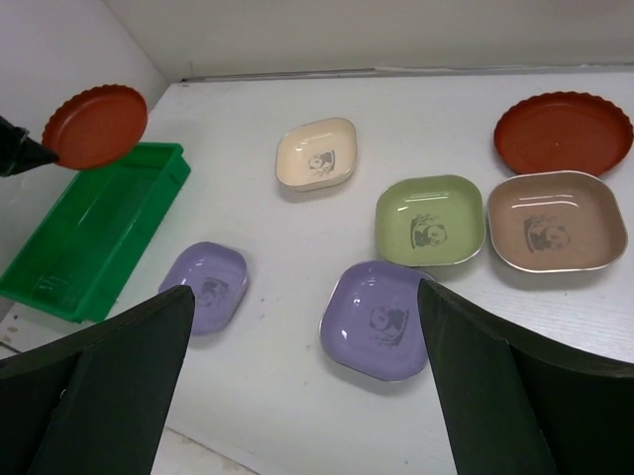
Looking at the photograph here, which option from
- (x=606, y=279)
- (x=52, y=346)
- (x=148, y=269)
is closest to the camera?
(x=52, y=346)

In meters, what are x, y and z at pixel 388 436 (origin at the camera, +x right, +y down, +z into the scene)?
(0.079, 0.223, 0.441)

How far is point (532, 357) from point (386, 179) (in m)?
0.571

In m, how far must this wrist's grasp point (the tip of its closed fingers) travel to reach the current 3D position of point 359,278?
0.389

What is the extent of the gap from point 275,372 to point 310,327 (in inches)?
2.97

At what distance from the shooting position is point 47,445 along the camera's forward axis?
7.0cm

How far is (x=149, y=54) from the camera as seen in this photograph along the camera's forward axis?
99.8 centimetres

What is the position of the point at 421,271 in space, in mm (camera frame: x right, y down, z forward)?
(131, 40, 499)

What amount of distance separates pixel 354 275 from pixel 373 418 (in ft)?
0.582

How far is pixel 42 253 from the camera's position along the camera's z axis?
2.506 feet

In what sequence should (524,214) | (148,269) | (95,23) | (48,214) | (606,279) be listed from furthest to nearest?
(95,23) → (48,214) → (148,269) → (524,214) → (606,279)

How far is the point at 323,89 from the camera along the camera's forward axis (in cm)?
79.8

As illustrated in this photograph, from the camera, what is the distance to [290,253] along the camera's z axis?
0.613 m

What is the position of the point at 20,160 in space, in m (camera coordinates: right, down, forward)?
(-0.412, -0.110, 0.534)

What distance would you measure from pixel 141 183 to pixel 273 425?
0.583 metres

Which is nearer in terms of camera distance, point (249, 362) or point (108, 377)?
point (108, 377)

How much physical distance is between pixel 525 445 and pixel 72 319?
0.691 metres

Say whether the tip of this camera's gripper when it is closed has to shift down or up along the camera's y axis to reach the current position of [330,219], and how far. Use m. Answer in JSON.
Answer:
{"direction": "up", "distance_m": 0.053}

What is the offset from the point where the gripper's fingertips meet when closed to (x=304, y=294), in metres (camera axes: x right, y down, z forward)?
(-0.015, 0.059, 0.420)

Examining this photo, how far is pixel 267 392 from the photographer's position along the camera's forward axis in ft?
1.678

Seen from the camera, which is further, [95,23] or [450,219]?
[95,23]

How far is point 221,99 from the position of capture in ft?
2.946

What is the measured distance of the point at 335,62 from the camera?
818 mm

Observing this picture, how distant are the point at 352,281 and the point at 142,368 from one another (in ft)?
1.426

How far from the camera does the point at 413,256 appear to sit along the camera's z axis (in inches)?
21.34

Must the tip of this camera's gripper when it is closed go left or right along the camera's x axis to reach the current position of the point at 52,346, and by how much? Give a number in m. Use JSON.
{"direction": "left", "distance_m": 0.055}
